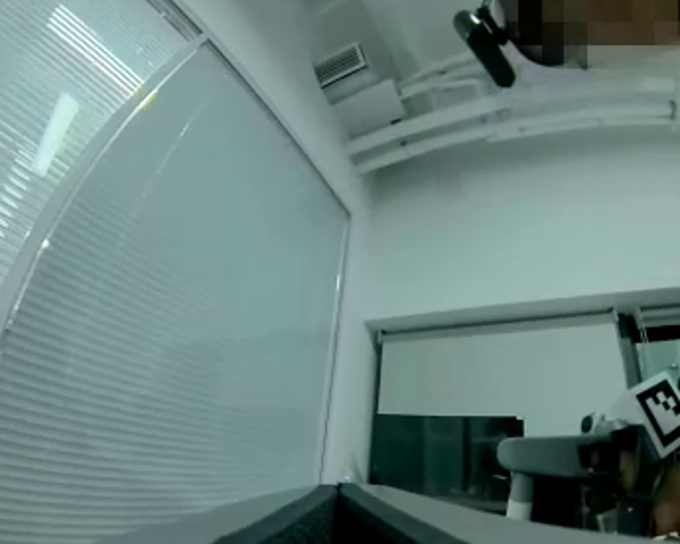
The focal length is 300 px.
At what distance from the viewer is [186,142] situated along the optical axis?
87.3cm

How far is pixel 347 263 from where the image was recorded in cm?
163.2

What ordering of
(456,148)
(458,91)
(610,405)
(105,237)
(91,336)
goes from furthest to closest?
(456,148) → (458,91) → (610,405) → (105,237) → (91,336)

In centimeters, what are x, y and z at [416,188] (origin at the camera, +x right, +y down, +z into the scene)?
(52.3, -58.8, 206.1)

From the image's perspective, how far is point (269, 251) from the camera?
1116 mm

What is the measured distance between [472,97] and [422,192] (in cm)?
70.9

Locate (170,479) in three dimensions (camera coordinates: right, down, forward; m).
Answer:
(-0.433, 0.497, 0.556)

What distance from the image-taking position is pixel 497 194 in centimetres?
171.2

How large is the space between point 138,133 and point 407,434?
54.41 inches

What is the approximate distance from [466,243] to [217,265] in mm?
1316

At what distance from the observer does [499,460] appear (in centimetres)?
18.5

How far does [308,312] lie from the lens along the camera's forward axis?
1249mm

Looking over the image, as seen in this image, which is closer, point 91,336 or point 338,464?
point 91,336

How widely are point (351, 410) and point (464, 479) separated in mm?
635

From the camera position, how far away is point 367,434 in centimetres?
143.6

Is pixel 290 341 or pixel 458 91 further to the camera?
pixel 458 91

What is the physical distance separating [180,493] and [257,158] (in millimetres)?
1177

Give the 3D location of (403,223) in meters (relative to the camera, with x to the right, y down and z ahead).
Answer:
(0.403, -0.318, 1.938)

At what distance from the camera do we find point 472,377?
135.0cm

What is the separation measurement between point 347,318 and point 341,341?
0.147 metres

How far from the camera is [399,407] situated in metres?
1.440

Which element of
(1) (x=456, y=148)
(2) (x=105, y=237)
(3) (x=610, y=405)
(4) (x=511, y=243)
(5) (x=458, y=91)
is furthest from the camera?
(1) (x=456, y=148)
